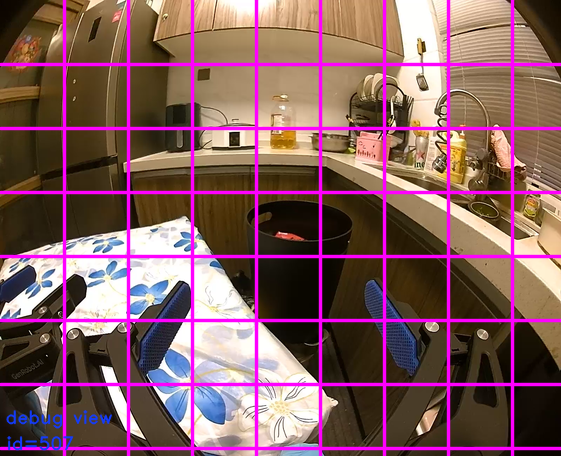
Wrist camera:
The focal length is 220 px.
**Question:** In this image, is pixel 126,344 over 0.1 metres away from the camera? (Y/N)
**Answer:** N

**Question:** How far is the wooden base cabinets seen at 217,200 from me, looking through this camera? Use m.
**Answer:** roughly 0.958 metres

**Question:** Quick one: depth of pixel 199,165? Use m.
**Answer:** roughly 0.871 metres

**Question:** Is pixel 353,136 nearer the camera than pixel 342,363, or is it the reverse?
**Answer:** pixel 342,363

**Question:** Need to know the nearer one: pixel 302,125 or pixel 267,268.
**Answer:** pixel 267,268

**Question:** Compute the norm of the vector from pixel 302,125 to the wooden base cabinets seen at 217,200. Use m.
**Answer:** roughly 0.826 metres

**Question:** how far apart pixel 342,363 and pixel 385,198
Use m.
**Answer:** roughly 0.684 metres

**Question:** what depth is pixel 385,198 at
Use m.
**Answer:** roughly 0.447 metres

